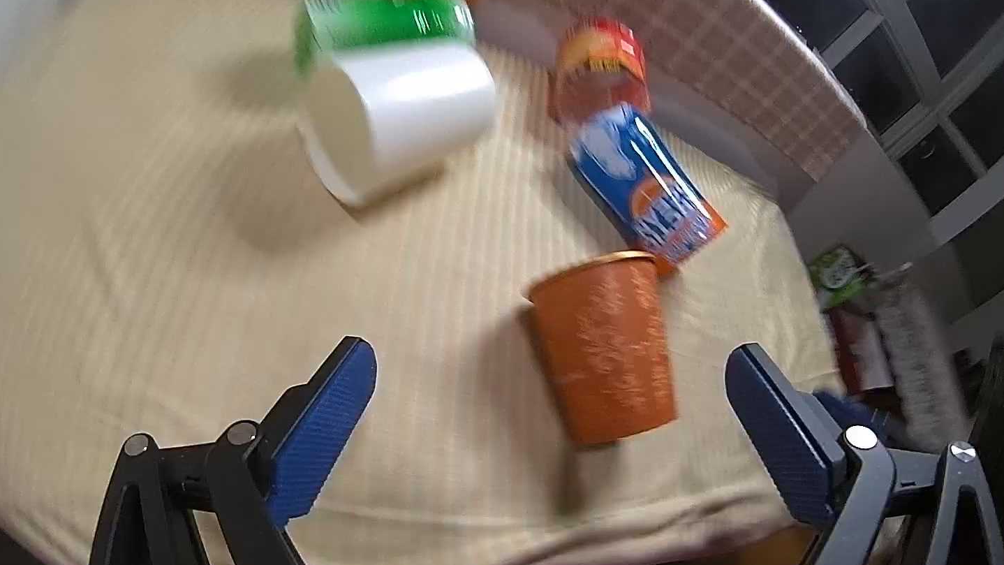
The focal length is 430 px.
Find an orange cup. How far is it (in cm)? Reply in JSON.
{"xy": [597, 312], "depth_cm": 19.1}
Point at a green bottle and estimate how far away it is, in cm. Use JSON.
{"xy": [333, 22], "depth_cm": 20.5}
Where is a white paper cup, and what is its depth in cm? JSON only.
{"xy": [383, 116], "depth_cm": 17.3}
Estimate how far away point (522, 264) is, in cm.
25.6
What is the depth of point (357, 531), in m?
0.126
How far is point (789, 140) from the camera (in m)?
0.516
